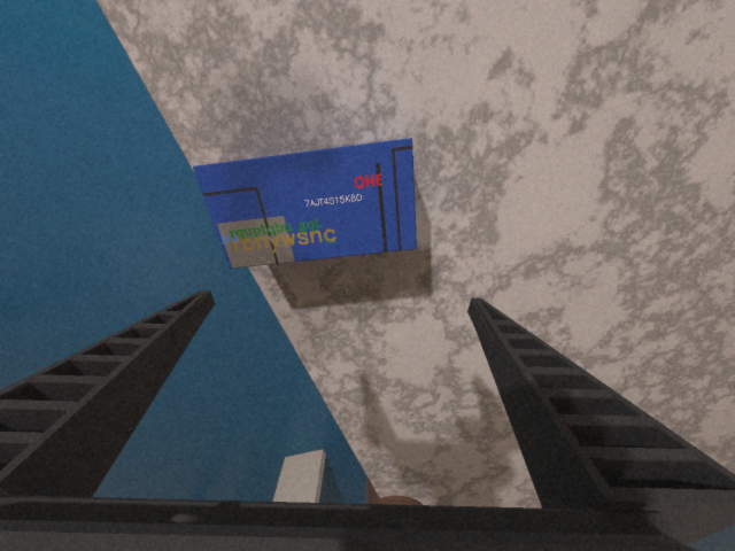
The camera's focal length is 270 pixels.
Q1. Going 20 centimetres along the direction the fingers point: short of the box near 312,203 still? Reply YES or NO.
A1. NO.

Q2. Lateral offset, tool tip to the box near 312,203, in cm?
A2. 2.3 centimetres to the left or so.

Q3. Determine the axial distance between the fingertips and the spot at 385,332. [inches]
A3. 4.1 inches forward.

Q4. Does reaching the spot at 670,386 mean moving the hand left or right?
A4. Should be right.

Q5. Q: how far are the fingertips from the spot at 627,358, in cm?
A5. Something like 33.3 centimetres.

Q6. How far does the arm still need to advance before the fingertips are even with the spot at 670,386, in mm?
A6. About 96 millimetres along the axis.

